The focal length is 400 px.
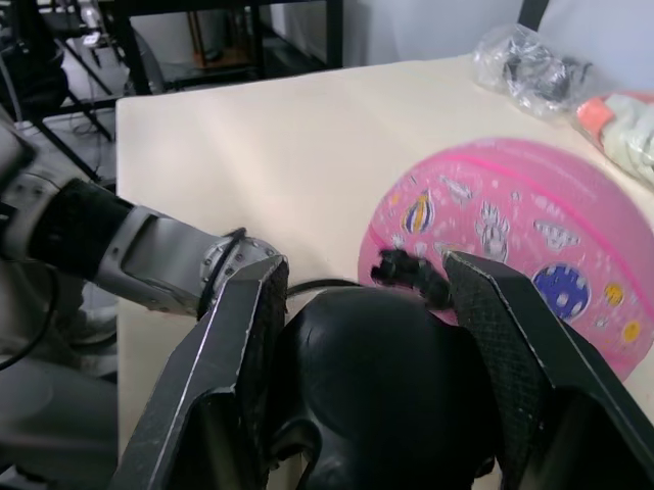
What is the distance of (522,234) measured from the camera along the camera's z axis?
179 millimetres

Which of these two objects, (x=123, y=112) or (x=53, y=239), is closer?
(x=53, y=239)

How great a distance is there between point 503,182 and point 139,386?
0.266m

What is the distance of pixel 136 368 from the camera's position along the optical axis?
0.292m

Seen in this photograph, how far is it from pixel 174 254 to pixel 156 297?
0.099 feet

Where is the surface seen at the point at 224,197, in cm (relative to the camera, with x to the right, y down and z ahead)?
(-11.2, -5.5, 46.9)

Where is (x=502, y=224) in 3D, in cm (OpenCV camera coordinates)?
(8.4, -0.9, 18.3)

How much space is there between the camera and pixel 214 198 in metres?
0.467

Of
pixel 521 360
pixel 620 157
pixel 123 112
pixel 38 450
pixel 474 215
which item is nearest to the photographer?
pixel 521 360

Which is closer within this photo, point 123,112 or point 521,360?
point 521,360

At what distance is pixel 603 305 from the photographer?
7.19 inches

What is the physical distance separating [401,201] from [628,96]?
1.810 ft

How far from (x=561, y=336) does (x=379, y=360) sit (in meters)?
0.029

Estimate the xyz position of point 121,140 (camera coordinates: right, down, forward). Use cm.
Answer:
(-29.1, -15.2, 58.4)

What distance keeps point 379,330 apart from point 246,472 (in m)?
0.032

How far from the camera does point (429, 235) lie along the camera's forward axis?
7.93 inches

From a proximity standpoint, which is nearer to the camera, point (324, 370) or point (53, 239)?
point (324, 370)

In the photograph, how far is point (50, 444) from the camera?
1.205ft

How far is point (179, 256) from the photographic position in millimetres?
260

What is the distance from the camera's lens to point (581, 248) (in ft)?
0.581

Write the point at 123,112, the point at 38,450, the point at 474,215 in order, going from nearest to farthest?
the point at 474,215, the point at 38,450, the point at 123,112

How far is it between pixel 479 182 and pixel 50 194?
23.5 cm

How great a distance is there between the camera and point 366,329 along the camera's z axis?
0.073 m
